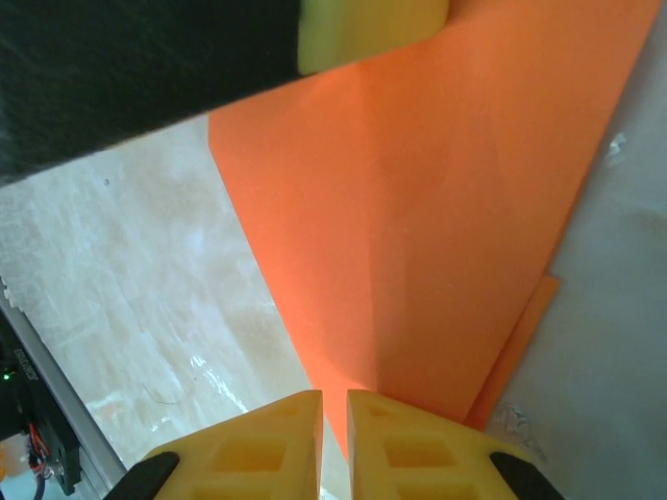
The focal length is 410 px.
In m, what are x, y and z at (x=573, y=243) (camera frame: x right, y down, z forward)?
(0.039, -0.002, 0.066)

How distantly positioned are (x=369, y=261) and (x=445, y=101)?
0.037 meters

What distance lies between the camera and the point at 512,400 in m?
0.078

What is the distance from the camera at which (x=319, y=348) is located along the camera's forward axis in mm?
110

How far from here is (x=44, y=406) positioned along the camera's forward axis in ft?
1.062

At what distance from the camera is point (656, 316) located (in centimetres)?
6.1

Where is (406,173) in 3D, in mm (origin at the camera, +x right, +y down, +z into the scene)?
(15, -16, 83)

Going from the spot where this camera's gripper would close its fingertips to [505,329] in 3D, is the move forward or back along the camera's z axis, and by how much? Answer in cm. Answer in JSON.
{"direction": "back", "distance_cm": 1.8}

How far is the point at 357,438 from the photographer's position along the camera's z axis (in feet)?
0.224

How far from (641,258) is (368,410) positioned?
52mm

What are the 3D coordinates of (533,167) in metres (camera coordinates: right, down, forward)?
(0.033, -0.014, 0.067)

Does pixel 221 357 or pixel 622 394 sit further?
pixel 221 357

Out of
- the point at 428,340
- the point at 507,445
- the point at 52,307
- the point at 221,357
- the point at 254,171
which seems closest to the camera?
the point at 507,445

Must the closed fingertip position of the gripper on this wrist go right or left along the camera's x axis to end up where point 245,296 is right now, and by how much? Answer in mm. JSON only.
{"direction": "left", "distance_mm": 28}

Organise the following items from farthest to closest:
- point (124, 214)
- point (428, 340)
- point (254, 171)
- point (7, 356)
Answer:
1. point (7, 356)
2. point (124, 214)
3. point (254, 171)
4. point (428, 340)

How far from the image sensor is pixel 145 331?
7.16 inches

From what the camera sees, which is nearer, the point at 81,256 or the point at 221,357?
the point at 221,357

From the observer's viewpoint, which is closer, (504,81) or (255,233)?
(504,81)

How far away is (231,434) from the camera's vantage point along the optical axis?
7.0 cm

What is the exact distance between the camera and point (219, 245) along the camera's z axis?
131mm

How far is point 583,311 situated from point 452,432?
3.0 cm

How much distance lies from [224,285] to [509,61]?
0.334ft

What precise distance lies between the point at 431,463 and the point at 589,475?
28 mm

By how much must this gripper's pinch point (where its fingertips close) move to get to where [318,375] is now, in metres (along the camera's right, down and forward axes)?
(-0.005, -0.002, 0.019)

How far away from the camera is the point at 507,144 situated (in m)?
0.069

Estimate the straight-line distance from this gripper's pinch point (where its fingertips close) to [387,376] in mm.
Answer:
14

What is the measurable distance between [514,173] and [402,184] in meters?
0.022
